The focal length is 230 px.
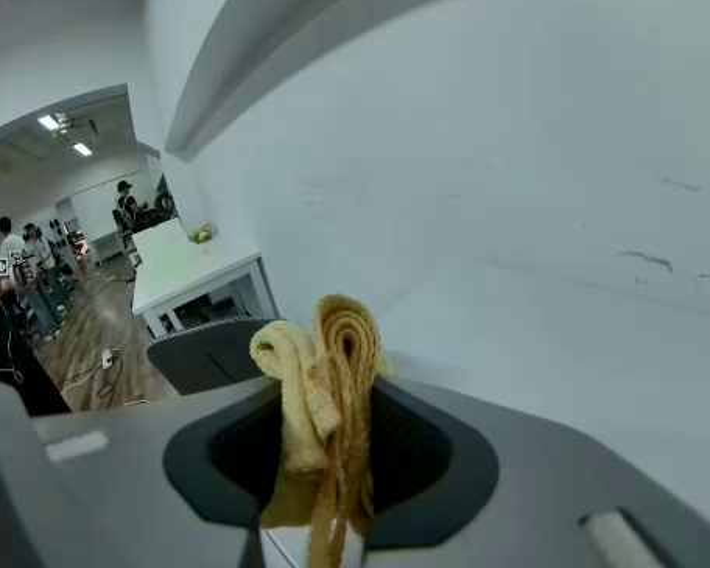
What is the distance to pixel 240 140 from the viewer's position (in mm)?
748

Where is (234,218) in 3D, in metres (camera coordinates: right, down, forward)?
(-0.655, -0.351, 1.145)

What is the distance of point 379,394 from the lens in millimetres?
89

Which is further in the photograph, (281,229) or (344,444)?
(281,229)

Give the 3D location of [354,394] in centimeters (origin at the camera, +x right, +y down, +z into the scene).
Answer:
(0.0, 4.4, 8.9)

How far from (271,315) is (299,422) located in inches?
49.21

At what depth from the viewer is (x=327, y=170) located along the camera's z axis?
51.4cm

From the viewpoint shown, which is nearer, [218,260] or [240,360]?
[240,360]

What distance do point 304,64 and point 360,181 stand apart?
0.319 meters

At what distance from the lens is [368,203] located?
1.568ft

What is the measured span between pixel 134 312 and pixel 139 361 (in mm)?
1661

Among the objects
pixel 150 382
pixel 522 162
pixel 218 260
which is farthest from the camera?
pixel 150 382

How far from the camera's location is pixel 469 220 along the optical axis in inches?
13.71

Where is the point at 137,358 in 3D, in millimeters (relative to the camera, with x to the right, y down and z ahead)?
(-2108, 790, 1737)

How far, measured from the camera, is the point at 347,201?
0.514m

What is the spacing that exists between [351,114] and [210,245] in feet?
4.274

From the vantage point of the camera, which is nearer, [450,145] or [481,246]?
[450,145]

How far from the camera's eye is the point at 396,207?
1.423 feet

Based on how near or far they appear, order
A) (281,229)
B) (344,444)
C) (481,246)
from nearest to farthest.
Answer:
(344,444) < (481,246) < (281,229)

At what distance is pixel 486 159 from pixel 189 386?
883 mm

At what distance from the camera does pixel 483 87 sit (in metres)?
0.237

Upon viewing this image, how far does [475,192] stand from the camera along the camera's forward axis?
321 millimetres

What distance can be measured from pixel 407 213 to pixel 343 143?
8.16 inches
